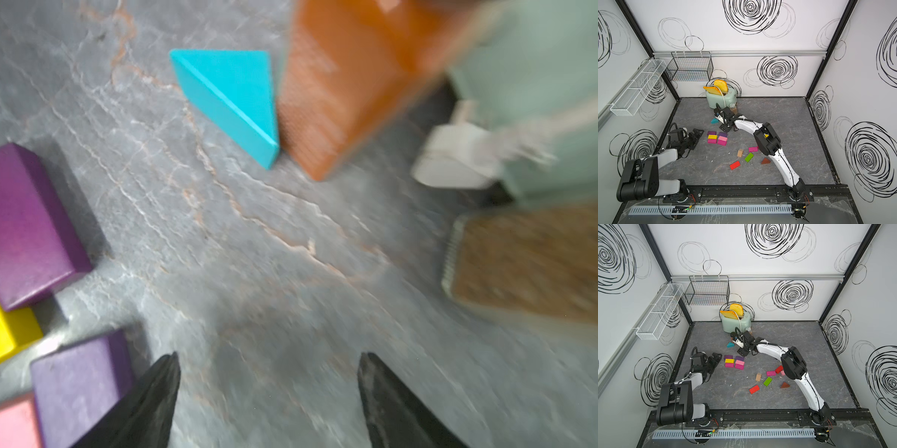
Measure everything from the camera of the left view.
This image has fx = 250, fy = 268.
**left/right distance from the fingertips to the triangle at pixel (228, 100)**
Left 1.8 centimetres

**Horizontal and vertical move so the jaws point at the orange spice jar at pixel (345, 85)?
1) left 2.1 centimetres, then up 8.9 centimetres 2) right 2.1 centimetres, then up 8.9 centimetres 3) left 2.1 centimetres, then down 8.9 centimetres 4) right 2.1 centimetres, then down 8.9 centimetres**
2

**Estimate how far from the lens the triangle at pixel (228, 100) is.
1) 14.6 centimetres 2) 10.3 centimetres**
2

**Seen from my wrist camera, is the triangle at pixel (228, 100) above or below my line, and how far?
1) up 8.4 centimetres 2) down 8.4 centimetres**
1

